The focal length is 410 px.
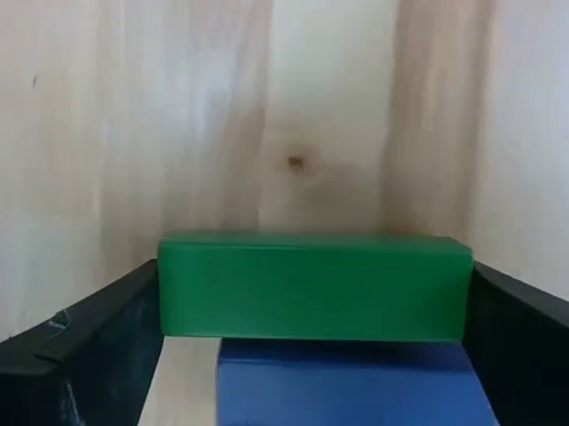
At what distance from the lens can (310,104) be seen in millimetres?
106

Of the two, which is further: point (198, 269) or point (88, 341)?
point (198, 269)

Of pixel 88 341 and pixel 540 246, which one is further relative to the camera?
pixel 540 246

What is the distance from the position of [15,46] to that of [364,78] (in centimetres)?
9.0

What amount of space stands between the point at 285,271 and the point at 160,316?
31 mm

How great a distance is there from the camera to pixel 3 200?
0.109 metres

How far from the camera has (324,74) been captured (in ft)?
0.344

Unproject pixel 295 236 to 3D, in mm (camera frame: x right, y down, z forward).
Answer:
(3, 6, 106)

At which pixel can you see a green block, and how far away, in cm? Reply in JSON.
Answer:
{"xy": [314, 286], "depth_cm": 9.4}

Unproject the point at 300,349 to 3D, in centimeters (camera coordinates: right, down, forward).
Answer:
(0.4, 3.4, 10.1)

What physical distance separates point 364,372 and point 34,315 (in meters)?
0.093

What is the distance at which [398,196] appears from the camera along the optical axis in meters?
0.110

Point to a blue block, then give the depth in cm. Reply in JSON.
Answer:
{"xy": [350, 387], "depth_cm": 9.9}

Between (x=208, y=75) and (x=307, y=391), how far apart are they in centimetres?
8.3

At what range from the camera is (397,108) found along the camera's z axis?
10.6cm

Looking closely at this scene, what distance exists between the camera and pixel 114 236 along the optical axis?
0.366 ft

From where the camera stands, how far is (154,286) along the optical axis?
9.1 cm

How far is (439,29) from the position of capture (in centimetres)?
10.3
